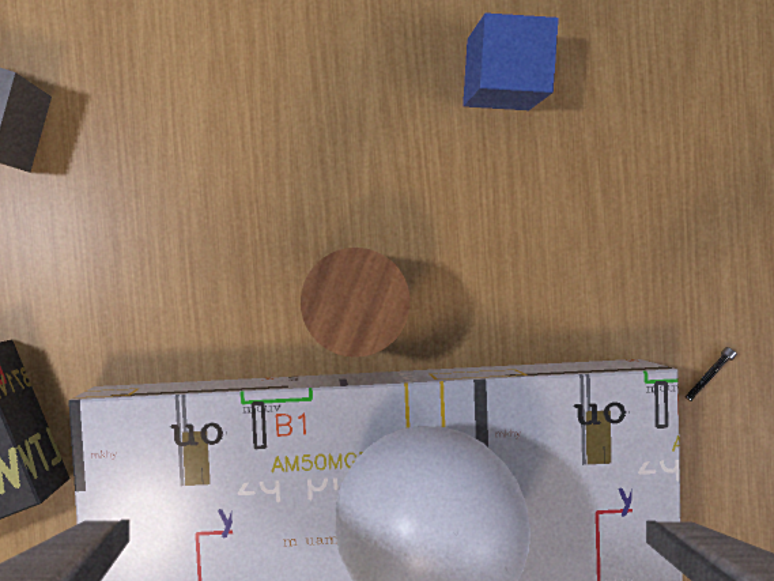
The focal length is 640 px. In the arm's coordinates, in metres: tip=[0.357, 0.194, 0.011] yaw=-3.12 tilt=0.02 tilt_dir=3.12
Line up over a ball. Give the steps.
Ball: pixel (431, 527)
Where the gripper would land: (357, 429)
Error right in the image ≈ 0.015 m
Error up in the image ≈ -0.011 m
Image right, in the arm's axes = (cos(yaw), sin(yaw)) = (cos(-3.12), sin(-3.12)) = (-1.000, -0.022)
Image up, in the arm's axes = (-sin(yaw), cos(yaw)) = (0.022, -1.000)
Move = error right × image right + error up × image up = 0.015 × (-1.000, -0.022) + (-0.011) × (0.022, -1.000) = (-0.015, 0.011) m
New position = tip + move = (0.357, 0.194) + (-0.015, 0.011) = (0.342, 0.205) m
Distance to move = √((-0.015)² + 0.011²) = 0.019 m
Already lined up (within 0.02 m)? 0.019 < 0.02, so yes
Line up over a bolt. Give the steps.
Bolt: pixel (714, 369)
Where the gripper would land: (357, 429)
Error right in the image ≈ 0.137 m
Error up in the image ≈ 0.017 m
Image right, in the arm's axes = (cos(yaw), sin(yaw)) = (cos(-3.12), sin(-3.12)) = (-1.000, -0.022)
Image up, in the arm's axes = (-sin(yaw), cos(yaw)) = (0.022, -1.000)
Move = error right × image right + error up × image up = 0.137 × (-1.000, -0.022) + 0.017 × (0.022, -1.000) = (-0.137, -0.020) m
New position = tip + move = (0.357, 0.194) + (-0.137, -0.020) = (0.220, 0.174) m
Distance to move = √((-0.137)² + (-0.020)²) = 0.138 m
Already lined up (within 0.02 m)? 0.138 ≥ 0.02, so no
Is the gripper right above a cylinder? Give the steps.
Cylinder: pixel (355, 302)
Where the gripper would land: (357, 429)
Error right in the image ≈ -0.002 m
Error up in the image ≈ 0.044 m
Image right, in the arm's axes = (cos(yaw), sin(yaw)) = (cos(-3.12), sin(-3.12)) = (-1.000, -0.022)
Image up, in the arm's axes = (-sin(yaw), cos(yaw)) = (0.022, -1.000)
Move = error right × image right + error up × image up = -0.002 × (-1.000, -0.022) + 0.044 × (0.022, -1.000) = (0.003, -0.044) m
New position = tip + move = (0.357, 0.194) + (0.003, -0.044) = (0.360, 0.150) m
Distance to move = √(0.003² + (-0.044)²) = 0.044 m
Lined up (within 0.02 m)? 0.044 ≥ 0.02, so no
